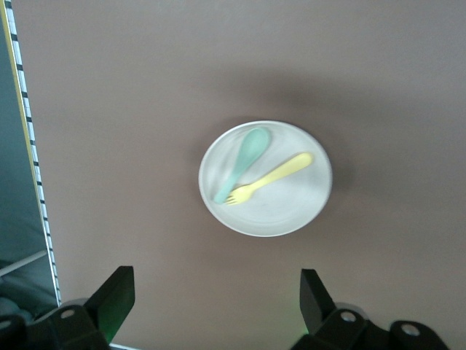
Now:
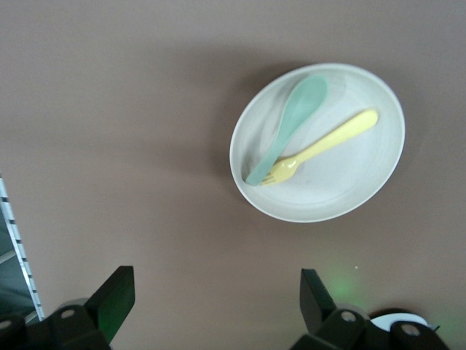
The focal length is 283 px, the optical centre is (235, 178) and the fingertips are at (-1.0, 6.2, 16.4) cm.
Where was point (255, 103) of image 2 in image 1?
[219, 141]
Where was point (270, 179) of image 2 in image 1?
[232, 200]
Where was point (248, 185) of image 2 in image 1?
[216, 204]
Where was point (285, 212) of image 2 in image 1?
[246, 227]
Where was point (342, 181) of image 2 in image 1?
[291, 205]
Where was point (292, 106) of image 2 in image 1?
[246, 147]
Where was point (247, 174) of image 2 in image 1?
[214, 195]
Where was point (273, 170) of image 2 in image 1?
[234, 194]
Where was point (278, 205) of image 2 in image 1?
[240, 222]
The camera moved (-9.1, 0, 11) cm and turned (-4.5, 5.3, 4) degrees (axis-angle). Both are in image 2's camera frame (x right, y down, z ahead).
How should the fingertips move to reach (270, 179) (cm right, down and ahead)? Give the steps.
In image 1: (232, 200)
Lens distortion: small
Corrected for the turn = (232, 200) rotated by (4.5, -5.3, -4) degrees = (207, 179)
Parallax in x = 207 - 270 = -63 px
Pixels from centre = 207 - 235 = -28 px
Depth = (focal length * move right - pixels from centre * move ahead) / parallax = (283 * (-9.1) - (-28) * 11) / (-63) = (-2575.3 - (-308)) / (-63) = -2267.3 / (-63) = 36.0 cm
Right of the camera = (x - centre x) * depth / focal length = (270 - 235) * 36.0 / 283 = 4.5 cm
Down from the camera = (y - centre y) * depth / focal length = (179 - 178) * 36.0 / 283 = 0.1 cm
From the fingertips = (right, down, depth) - fingertips = (4.5, 0.1, 36.0) - (-1.0, 6.2, 16.4) = (5.5, -6.1, 19.6) cm
Is that point where the fingertips would close? no
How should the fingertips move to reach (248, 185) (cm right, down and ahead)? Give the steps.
In image 1: (216, 204)
Lens distortion: small
Corrected for the turn = (216, 204) rotated by (4.5, -5.3, -4) degrees = (191, 184)
Parallax in x = 191 - 248 = -57 px
Pixels from centre = 191 - 235 = -44 px
Depth = (focal length * move right - pixels from centre * move ahead) / parallax = (283 * (-9.1) - (-44) * 11) / (-57) = (-2575.3 - (-484)) / (-57) = -2091.3 / (-57) = 36.7 cm
Right of the camera = (x - centre x) * depth / focal length = (248 - 235) * 36.7 / 283 = 1.7 cm
Down from the camera = (y - centre y) * depth / focal length = (185 - 178) * 36.7 / 283 = 0.9 cm
From the fingertips = (right, down, depth) - fingertips = (1.7, 0.9, 36.7) - (-1.0, 6.2, 16.4) = (2.7, -5.3, 20.3) cm
Is that point where the fingertips would close? no
